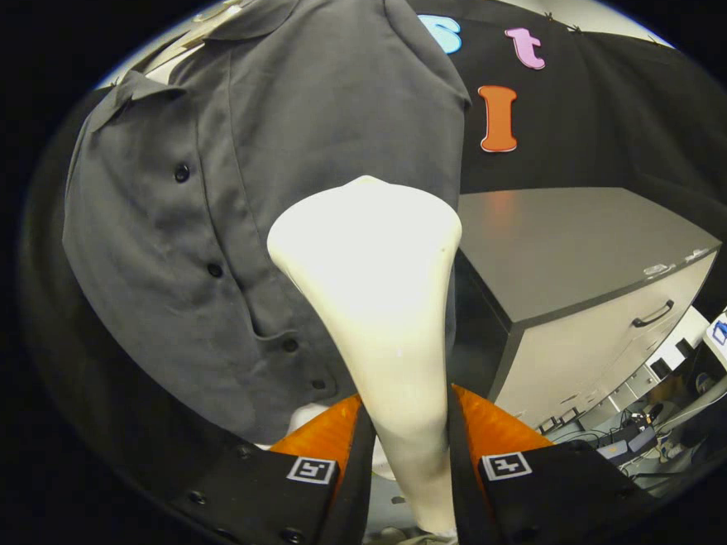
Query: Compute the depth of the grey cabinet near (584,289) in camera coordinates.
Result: Measured from the camera, the grey cabinet near (584,289) is 17.8 cm away.
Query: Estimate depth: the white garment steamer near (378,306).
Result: From the lens, the white garment steamer near (378,306) is about 10.9 cm away.
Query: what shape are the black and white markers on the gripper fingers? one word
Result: Square
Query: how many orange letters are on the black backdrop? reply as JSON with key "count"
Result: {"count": 1}
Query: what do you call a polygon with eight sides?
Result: an octagon
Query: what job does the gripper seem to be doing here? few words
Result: steaming a hanging shirt
